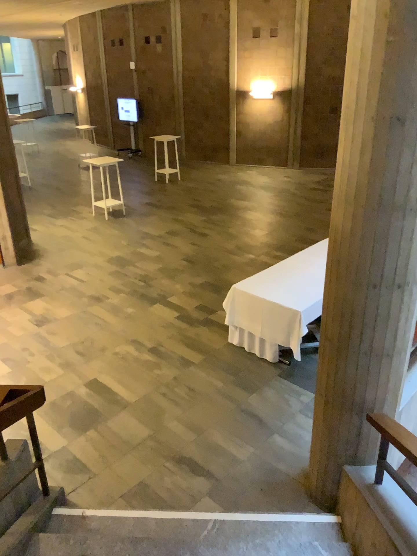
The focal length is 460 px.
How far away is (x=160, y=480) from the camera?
352cm

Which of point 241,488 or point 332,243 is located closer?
point 332,243

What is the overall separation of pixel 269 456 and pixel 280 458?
0.29 ft

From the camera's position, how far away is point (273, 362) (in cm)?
489

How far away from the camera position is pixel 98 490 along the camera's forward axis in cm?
339

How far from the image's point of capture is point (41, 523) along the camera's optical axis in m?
2.92

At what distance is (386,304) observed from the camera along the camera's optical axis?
250 cm

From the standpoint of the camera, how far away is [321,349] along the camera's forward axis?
2867 millimetres

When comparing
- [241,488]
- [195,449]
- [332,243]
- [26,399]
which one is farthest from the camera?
[195,449]

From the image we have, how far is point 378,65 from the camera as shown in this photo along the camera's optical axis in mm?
2102

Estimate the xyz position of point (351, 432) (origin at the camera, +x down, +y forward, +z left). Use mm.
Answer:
(1002, 2902, -902)

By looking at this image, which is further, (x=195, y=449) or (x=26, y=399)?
(x=195, y=449)

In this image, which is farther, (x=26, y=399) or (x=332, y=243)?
(x=26, y=399)

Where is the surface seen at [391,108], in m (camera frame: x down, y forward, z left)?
(-0.75, 2.13, -0.84)

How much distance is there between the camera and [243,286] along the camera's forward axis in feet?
16.3

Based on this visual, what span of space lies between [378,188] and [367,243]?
291 millimetres

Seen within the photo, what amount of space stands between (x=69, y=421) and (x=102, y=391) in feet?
1.59

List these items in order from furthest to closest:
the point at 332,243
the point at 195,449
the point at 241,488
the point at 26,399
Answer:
1. the point at 195,449
2. the point at 241,488
3. the point at 26,399
4. the point at 332,243

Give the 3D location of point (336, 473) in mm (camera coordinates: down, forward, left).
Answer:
(1340, 3086, -858)

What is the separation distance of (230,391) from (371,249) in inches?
100

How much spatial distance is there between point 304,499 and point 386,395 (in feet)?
3.64

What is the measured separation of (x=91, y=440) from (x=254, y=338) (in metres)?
1.95

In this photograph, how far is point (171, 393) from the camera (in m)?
4.49
